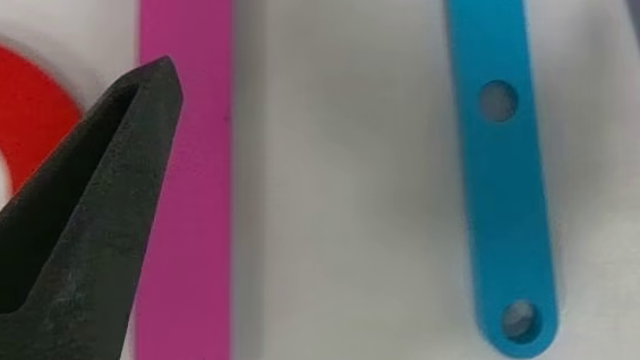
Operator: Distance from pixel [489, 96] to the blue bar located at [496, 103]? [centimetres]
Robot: A straight line from the blue bar located at [496, 103] to pixel [489, 96] would be 0.2 centimetres long.
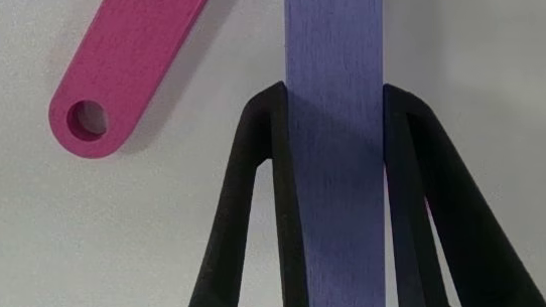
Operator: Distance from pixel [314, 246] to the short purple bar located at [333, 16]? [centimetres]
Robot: A straight line from the short purple bar located at [333, 16] to pixel [314, 246] would be 4.4 centimetres long.
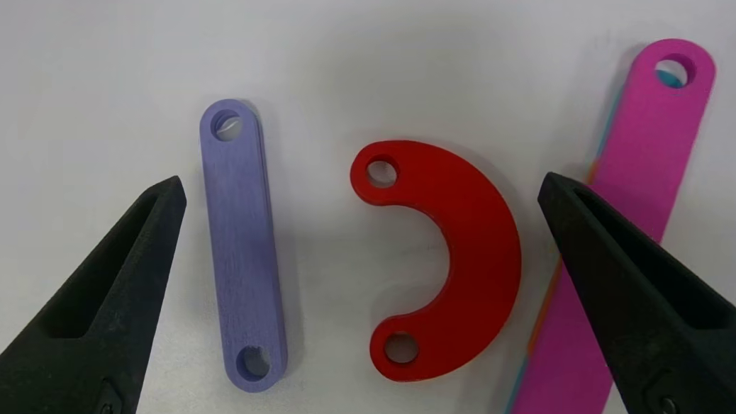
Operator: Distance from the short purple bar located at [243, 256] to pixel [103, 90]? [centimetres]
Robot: A straight line from pixel [103, 90] to the short purple bar located at [243, 256] would be 8.1 centimetres long.
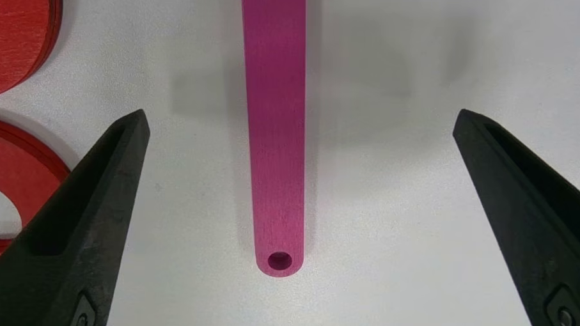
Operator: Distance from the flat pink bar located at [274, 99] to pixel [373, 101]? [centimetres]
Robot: A straight line from pixel [373, 101] to the flat pink bar located at [274, 99] would be 3.3 centimetres long.
